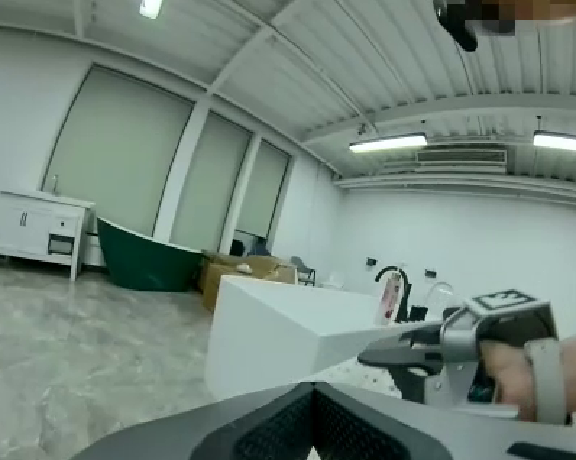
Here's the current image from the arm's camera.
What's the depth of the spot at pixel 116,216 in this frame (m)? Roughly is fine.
2.7 m
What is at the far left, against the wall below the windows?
A white cabinet with a faucet
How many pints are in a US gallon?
There are 8 US pints in a US gallon.
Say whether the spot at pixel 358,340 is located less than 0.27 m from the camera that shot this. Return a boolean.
false
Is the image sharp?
No, it's somewhat soft and grainy
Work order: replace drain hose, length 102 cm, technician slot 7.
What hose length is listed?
The listed hose length is 102 cm.
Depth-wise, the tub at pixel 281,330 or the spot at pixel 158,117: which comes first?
the tub at pixel 281,330
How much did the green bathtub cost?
The photo doesn't show what the bathtub cost, so I can't tell.
